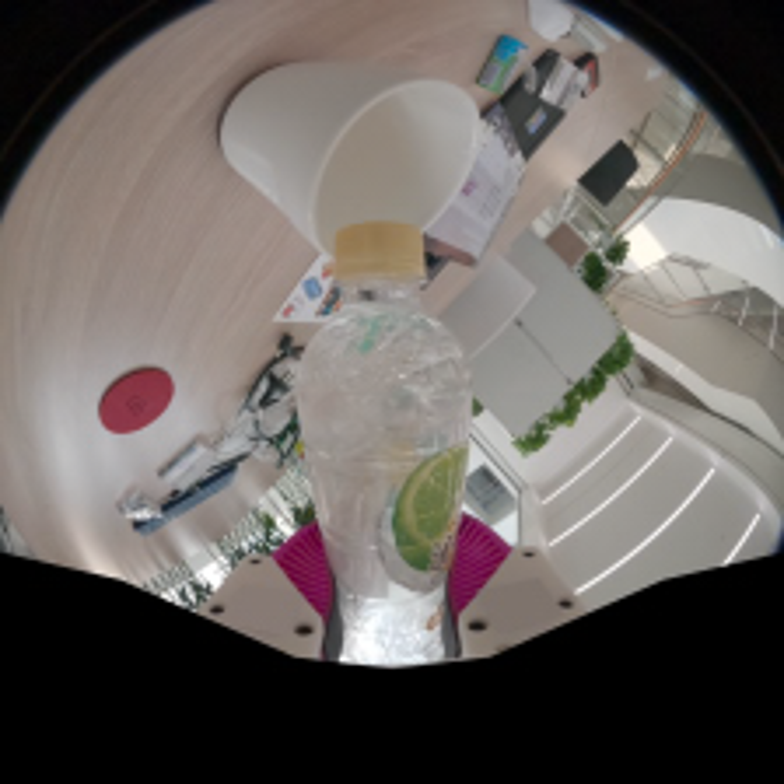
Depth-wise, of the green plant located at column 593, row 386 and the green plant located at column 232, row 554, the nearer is the green plant located at column 232, row 554.
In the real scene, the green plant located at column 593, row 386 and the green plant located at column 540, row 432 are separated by 73cm, point to point.
